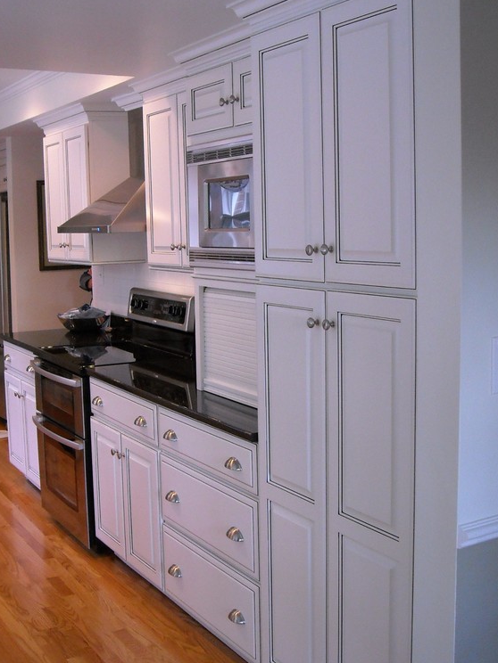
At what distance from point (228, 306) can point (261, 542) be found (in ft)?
3.26

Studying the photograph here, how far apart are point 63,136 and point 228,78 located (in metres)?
2.25

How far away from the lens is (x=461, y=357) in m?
1.96

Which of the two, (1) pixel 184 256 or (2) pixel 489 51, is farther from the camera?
(1) pixel 184 256

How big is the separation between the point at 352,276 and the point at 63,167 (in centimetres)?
332

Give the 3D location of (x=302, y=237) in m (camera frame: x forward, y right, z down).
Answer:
(2.52, 0.16, -0.28)

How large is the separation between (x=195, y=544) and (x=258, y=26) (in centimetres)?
187

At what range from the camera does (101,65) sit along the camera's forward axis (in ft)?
12.5

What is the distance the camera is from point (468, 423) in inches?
78.6

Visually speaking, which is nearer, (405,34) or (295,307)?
(405,34)

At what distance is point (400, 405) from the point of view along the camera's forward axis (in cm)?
216

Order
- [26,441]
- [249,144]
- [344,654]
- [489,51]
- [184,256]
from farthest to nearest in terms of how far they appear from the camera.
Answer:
[26,441] → [184,256] → [249,144] → [344,654] → [489,51]

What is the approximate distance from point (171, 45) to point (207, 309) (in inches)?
41.9

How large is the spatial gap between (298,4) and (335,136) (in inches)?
17.2

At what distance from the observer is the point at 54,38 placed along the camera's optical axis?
3.34 meters

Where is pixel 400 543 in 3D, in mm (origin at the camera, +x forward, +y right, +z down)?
(2211, 395, 554)

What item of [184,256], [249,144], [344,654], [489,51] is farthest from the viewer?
[184,256]

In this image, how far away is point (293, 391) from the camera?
2.59 m

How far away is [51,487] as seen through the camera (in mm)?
4543

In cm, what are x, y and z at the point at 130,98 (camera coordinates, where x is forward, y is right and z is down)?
(445, -62, -122)

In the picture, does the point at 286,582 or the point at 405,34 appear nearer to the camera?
the point at 405,34

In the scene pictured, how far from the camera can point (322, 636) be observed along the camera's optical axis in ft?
8.37

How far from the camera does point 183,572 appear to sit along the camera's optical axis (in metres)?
3.34
